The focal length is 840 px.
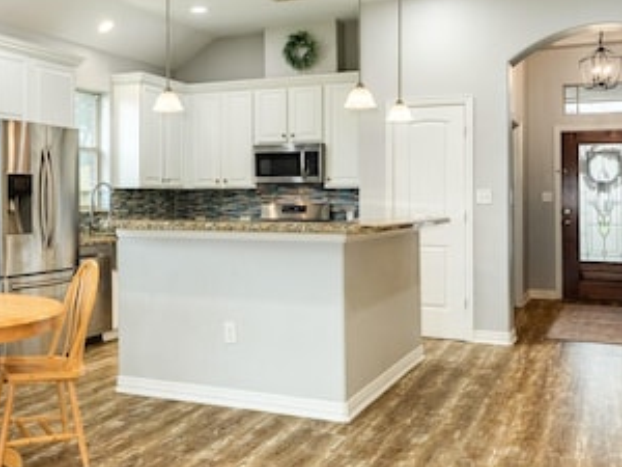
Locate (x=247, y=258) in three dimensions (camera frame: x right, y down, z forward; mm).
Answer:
(-357, 137, 4674)

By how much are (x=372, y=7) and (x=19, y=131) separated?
3249mm

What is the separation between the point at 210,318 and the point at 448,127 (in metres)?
3.09

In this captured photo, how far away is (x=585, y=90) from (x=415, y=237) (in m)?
4.73

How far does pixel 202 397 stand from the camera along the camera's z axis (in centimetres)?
479

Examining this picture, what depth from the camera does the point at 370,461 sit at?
3886mm

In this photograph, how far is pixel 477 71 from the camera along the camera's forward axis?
272 inches

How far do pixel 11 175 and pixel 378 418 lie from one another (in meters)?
2.81

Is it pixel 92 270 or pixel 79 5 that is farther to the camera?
pixel 79 5

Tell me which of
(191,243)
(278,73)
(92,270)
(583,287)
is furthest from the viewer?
(583,287)

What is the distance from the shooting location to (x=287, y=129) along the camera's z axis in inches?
313

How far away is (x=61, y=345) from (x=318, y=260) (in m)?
2.51

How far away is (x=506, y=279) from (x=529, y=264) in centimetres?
335

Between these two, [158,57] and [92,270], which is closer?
[92,270]

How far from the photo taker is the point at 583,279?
9.98m

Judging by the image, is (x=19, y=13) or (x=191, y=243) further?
(x=19, y=13)

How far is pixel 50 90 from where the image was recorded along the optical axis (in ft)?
20.7

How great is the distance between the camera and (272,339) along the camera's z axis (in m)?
4.65

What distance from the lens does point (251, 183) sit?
8171mm

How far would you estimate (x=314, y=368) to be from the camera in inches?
180

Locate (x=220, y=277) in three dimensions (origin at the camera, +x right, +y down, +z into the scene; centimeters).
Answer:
(-52, 25, 474)

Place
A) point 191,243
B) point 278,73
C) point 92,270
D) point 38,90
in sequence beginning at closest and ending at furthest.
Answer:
point 92,270, point 191,243, point 38,90, point 278,73

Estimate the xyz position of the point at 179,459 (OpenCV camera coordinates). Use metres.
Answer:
(-0.60, 1.02, 3.79)
